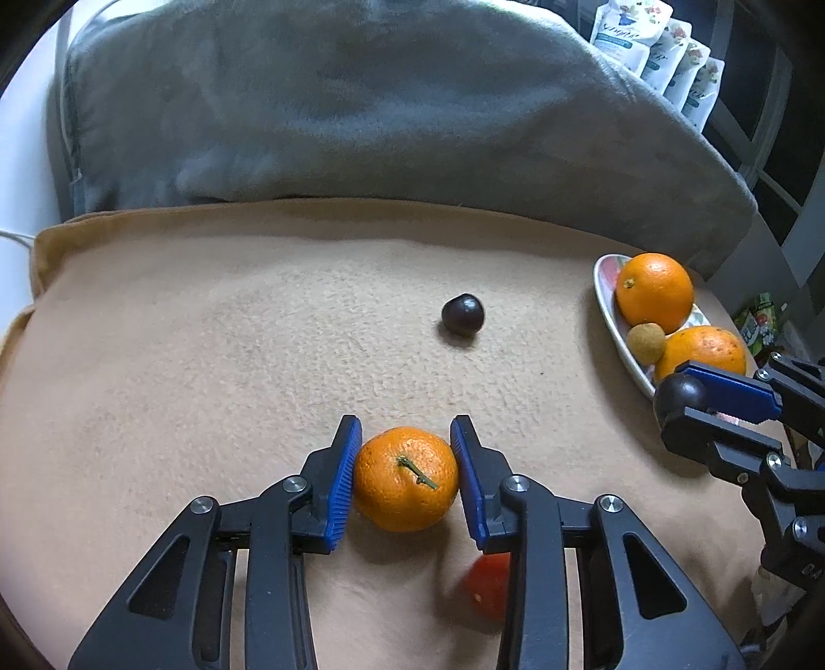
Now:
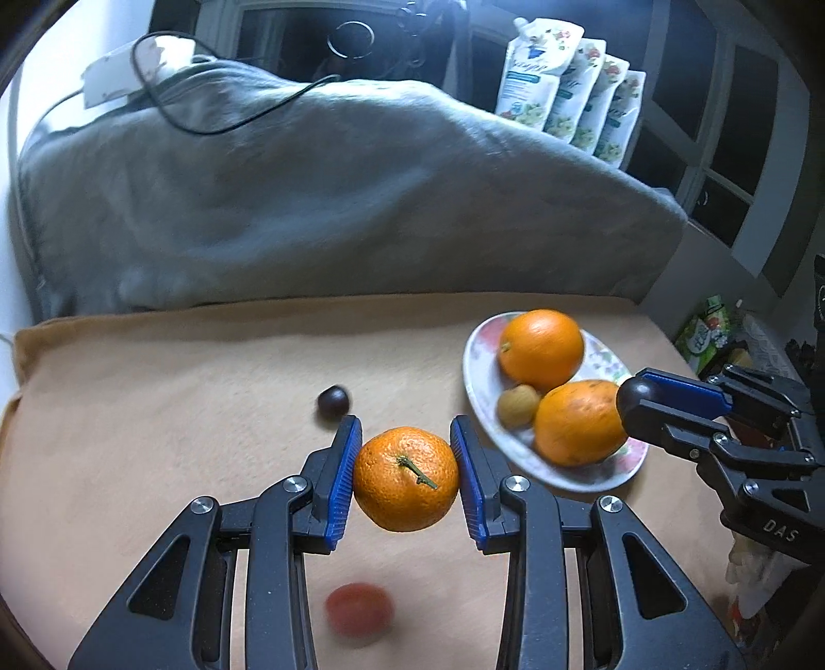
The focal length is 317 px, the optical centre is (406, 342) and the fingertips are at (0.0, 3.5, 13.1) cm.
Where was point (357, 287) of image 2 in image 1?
[477, 199]
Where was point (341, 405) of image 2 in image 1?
[473, 317]
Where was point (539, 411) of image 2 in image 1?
[668, 349]
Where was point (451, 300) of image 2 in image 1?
[562, 233]
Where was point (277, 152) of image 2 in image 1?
[411, 36]
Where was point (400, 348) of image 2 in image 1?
[519, 270]
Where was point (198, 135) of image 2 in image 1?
[322, 2]
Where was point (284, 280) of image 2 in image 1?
[401, 173]
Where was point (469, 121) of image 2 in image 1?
[601, 58]
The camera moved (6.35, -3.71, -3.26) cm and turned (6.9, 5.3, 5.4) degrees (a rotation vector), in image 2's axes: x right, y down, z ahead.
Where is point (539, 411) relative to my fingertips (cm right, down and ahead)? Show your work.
Match in image 1: (668, 349)
Lens distortion: too large to triangulate
Depth by eye ≈ 19.7 cm
Right of the camera ≈ 8.9 cm
Down from the camera ≈ 4.7 cm
Offset = (right, down, depth) − fingertips = (8.9, 4.7, 19.7) − (0.0, 3.5, 13.1) = (8.9, 1.2, 6.6) cm
Between the fingers? no
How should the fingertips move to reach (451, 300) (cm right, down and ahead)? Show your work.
Match in image 1: (562, 233)
Lens distortion: too large to triangulate
Depth by eye ≈ 30.2 cm
Right of the camera = (x − centre x) × depth / focal length = (451 − 406) × 30.2 / 317 = 4.3 cm
Down from the camera = (y − centre y) × depth / focal length = (300 − 342) × 30.2 / 317 = -4.0 cm
Offset = (right, down, depth) − fingertips = (4.3, -4.0, 30.2) − (0.0, 3.5, 13.1) = (4.3, -7.5, 17.1) cm
Between the fingers? no
